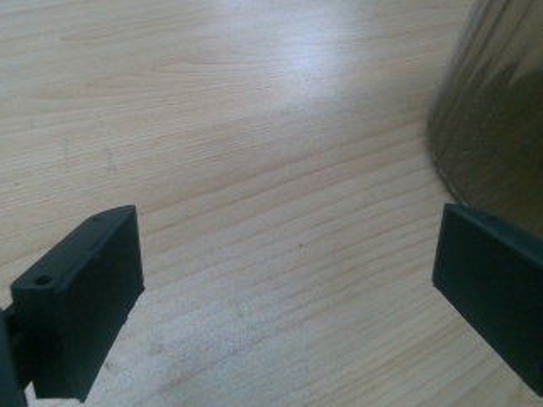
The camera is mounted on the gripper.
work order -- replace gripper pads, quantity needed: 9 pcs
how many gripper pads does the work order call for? 9 pcs
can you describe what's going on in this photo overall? it's a close view of a light surface with a wood grain pattern, mostly empty, with a soft patch of glare near the top. two dark gripper fingers stick in from the left and right sides. a brownish, ribbed, see-through object is partly in view at the upper right.
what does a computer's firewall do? filters network traffic
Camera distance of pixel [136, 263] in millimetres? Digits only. 93
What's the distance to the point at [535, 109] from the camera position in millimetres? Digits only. 146
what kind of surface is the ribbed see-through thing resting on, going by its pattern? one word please wood
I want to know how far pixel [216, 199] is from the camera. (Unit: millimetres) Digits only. 180
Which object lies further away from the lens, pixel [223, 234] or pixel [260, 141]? pixel [260, 141]
